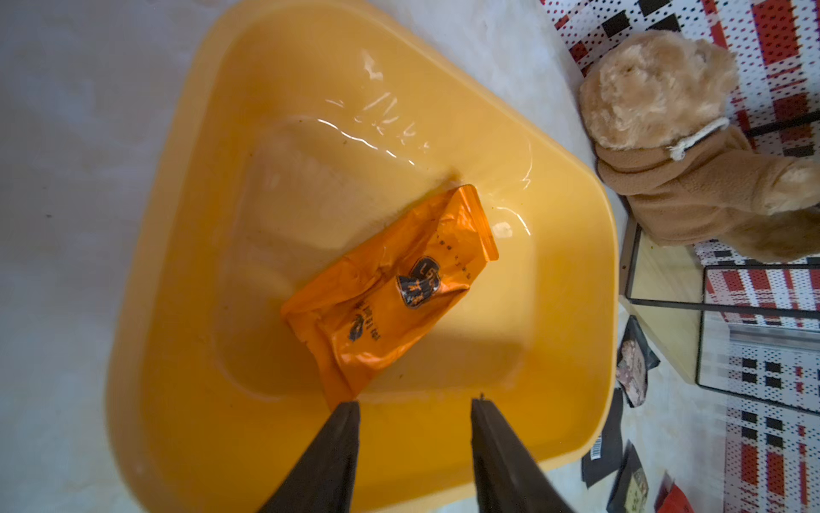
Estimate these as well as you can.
Do we move right or left to line up with the shallow yellow plastic tub located at column 576, row 288? Looks like right.
how far ahead along the gripper direction is the shallow yellow plastic tub located at column 576, row 288 4.8 in.
